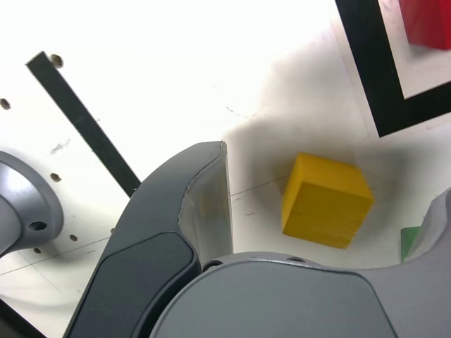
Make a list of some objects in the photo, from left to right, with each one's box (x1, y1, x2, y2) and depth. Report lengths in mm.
- yellow cube: [282, 154, 373, 249]; 152 mm
- green block: [401, 227, 420, 262]; 199 mm

